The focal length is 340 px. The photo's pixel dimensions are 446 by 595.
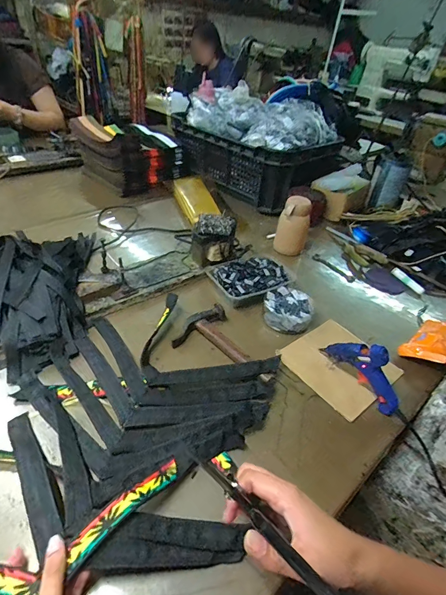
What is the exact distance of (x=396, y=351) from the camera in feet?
2.02

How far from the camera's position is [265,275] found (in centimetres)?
72.5

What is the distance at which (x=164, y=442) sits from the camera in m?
0.44

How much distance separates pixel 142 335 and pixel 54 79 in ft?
8.26

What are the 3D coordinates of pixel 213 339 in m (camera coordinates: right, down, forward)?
(-0.017, 0.074, 0.592)

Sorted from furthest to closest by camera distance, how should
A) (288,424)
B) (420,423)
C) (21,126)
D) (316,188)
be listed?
(21,126)
(316,188)
(420,423)
(288,424)

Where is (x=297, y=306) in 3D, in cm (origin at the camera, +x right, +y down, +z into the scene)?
(14.6, 1.7, 65.6)

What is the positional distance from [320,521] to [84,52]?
2.37 m

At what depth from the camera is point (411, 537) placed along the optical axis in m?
0.58

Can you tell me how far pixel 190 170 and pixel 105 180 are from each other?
0.30 m

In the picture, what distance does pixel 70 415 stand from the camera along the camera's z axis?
46.5 centimetres

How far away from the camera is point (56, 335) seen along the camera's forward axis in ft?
1.73

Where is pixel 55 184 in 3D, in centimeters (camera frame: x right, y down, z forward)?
(-62.6, -42.2, 125.8)

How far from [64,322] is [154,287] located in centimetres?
18.9

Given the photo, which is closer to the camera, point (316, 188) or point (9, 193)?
point (316, 188)

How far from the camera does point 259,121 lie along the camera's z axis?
41.79 inches

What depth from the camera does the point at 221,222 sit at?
2.382ft

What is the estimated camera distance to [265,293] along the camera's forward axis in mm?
673

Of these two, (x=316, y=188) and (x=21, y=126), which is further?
(x=21, y=126)

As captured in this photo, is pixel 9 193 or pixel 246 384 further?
pixel 9 193

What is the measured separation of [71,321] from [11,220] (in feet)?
2.98

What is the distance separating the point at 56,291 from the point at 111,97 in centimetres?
205.3

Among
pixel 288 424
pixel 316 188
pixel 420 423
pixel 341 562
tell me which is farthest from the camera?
pixel 316 188
